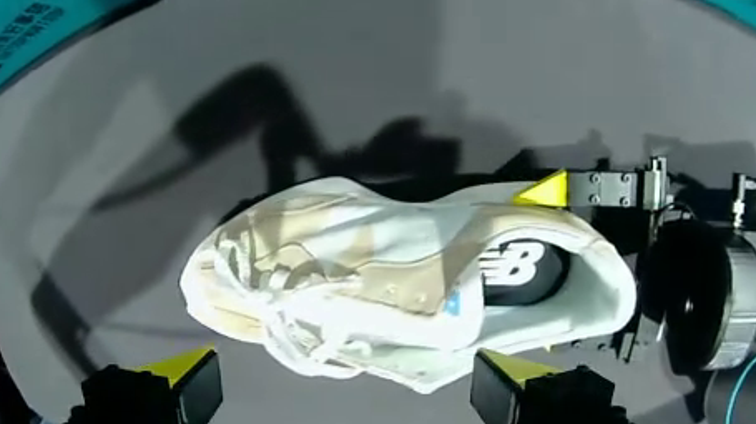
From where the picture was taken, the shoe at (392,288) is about 163 mm away.
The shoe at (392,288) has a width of 95 mm.
